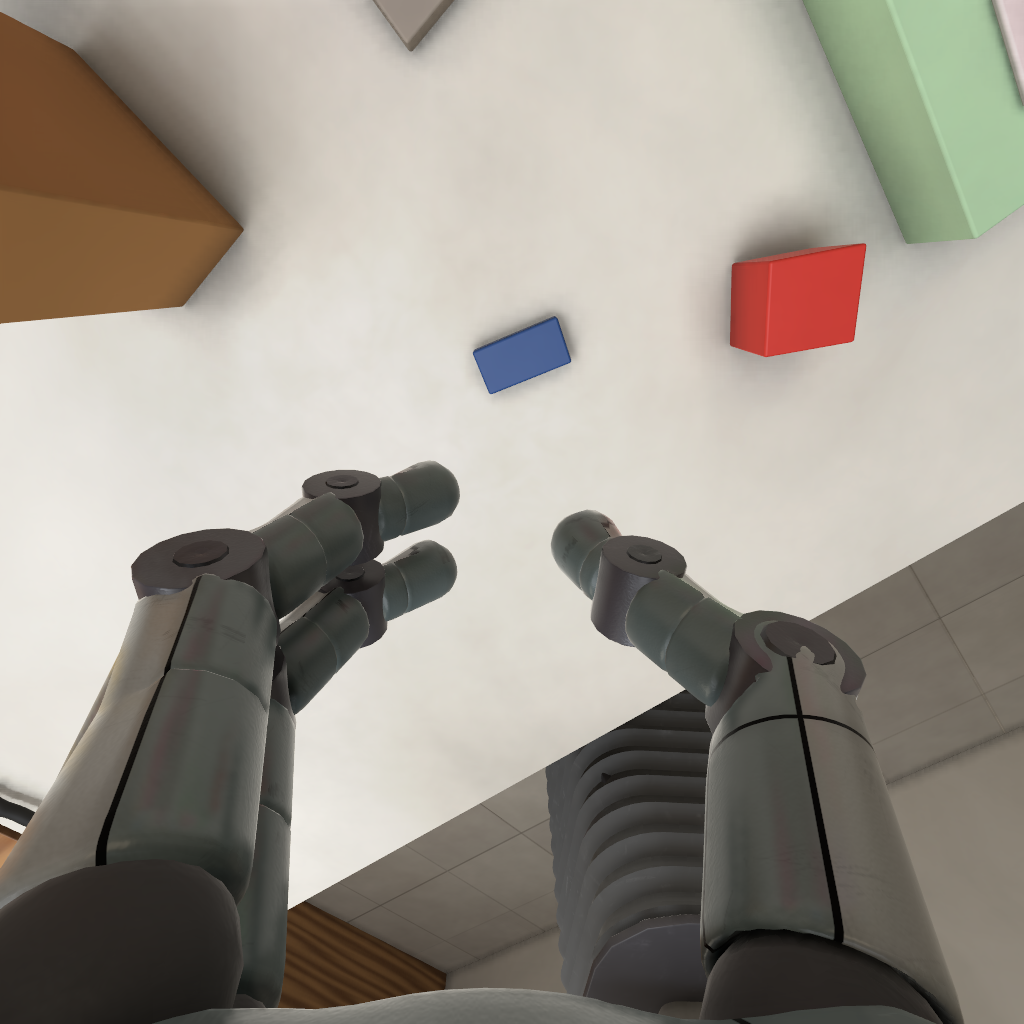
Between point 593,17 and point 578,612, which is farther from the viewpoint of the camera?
point 578,612

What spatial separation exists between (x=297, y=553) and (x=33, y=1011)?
5.9 centimetres

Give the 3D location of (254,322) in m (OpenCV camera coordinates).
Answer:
(-0.201, -0.148, 0.375)

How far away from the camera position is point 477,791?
24.70 inches

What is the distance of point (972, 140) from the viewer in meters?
0.277

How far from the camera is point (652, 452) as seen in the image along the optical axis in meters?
0.423

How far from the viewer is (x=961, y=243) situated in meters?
0.353

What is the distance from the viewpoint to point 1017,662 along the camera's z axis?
1486 mm

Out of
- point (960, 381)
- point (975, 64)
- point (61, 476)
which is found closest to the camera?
point (975, 64)

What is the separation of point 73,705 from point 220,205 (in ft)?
1.893

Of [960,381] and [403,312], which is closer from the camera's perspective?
[403,312]

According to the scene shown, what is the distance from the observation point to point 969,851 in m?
1.490

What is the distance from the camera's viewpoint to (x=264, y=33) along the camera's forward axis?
0.300 m

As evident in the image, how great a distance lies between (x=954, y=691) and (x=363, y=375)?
6.691 ft

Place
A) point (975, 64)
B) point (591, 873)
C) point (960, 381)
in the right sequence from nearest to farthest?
point (975, 64) < point (960, 381) < point (591, 873)

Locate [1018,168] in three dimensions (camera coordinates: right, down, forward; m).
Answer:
(0.299, -0.202, 0.283)

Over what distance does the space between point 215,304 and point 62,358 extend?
0.139 metres

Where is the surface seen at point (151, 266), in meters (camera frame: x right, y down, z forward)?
(-0.221, -0.151, 0.294)

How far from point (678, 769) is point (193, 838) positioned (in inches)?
29.04

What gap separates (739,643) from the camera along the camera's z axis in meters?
0.080

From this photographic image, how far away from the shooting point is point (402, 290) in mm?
365

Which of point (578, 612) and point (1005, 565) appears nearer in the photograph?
point (578, 612)

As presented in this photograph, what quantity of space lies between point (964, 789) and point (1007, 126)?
2131 mm
